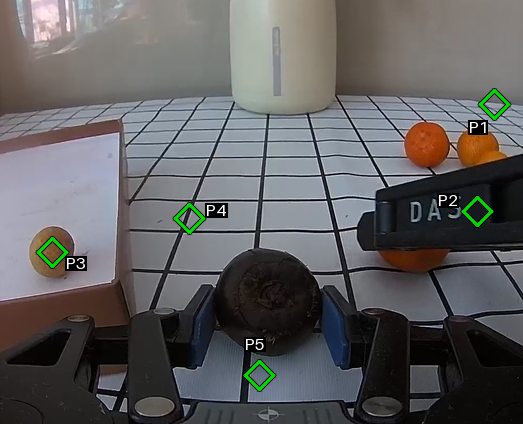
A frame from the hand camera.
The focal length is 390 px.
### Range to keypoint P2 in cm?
8.1 cm.

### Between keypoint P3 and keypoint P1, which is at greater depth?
Keypoint P1.

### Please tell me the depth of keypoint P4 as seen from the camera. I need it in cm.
24.8 cm.

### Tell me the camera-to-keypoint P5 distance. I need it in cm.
14.1 cm.

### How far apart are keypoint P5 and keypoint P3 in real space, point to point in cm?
12.1 cm.

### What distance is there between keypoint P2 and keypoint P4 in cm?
19.4 cm.

